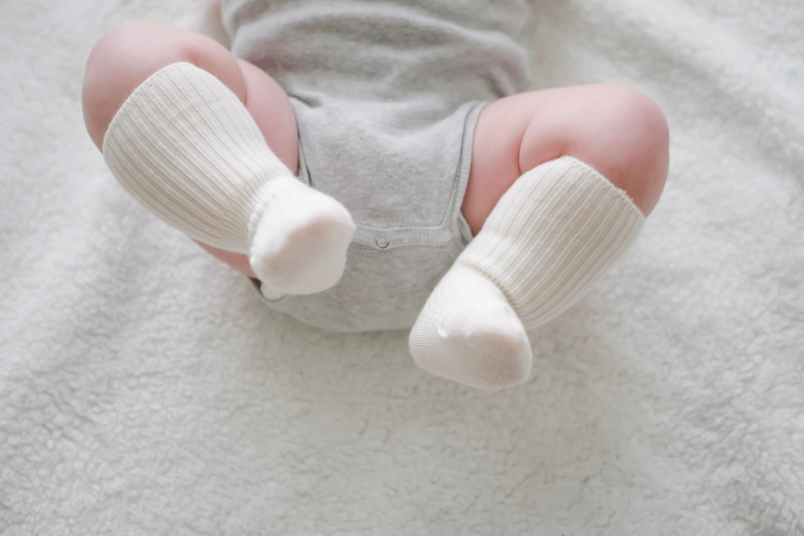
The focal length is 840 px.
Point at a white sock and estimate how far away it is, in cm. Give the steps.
Location: (223, 181)
Endpoints: (129, 99), (339, 277)
Size in the image = √((339 - 129)² + (277 - 99)²) = 275 px
Real size ≈ 12.5 cm
Depth = focal length · real size / size in the image = 840 · 12.5 / 275 = 38.2 cm
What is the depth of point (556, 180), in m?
0.40
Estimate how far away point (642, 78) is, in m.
0.56
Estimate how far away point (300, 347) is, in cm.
50.7
